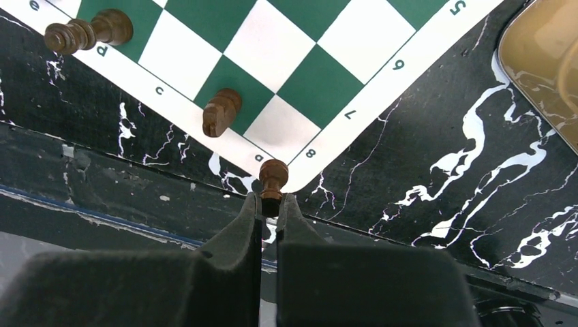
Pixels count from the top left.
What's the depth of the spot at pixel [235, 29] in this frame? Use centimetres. ~15.8 cm
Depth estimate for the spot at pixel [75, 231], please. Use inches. ~10.2 in
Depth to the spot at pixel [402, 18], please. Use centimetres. ~14.9 cm
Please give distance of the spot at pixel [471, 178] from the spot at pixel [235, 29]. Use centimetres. ~17.8 cm
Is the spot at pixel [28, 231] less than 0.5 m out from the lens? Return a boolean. True
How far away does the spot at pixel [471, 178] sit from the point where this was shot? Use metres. ~0.200 m
